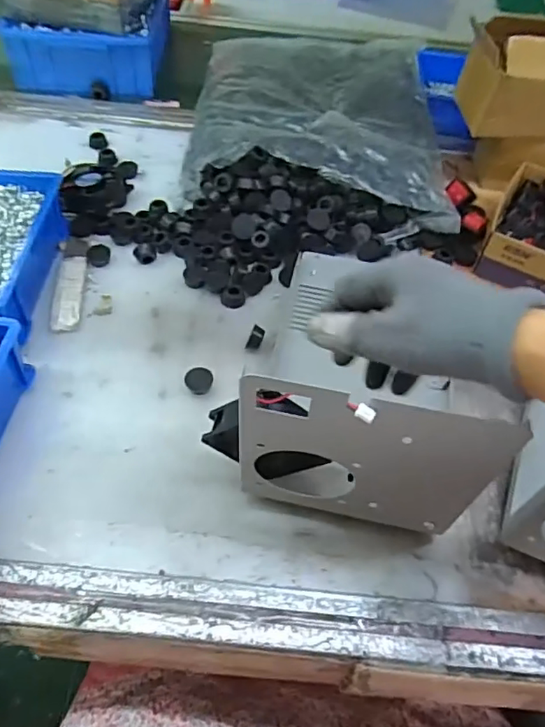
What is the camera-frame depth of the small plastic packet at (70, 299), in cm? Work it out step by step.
Edge pixels: (73, 256), (63, 332)
Actual span parallel to the image plane ≈ 7.6 cm
Span in pixels = √((73 - 63)² + (332 - 256)²) = 77 px
Focal length ≈ 550 px
Depth = focal length × actual span / span in pixels = 550 × 7.6 / 77 = 54.3 cm
